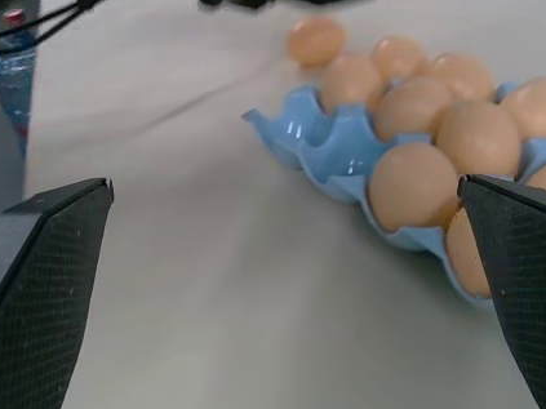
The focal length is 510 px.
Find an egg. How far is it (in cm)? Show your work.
Location: (412, 191)
Endpoints: (407, 145), (418, 226)
Size in pixels = √((418 - 407)² + (226 - 145)²) = 82 px
True size ≈ 3.9 cm
Depth = focal length · true size / size in pixels = 510 · 3.9 / 82 = 24.3 cm
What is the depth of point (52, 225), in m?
0.075
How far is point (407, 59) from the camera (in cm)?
33.9
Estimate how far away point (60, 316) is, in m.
0.075
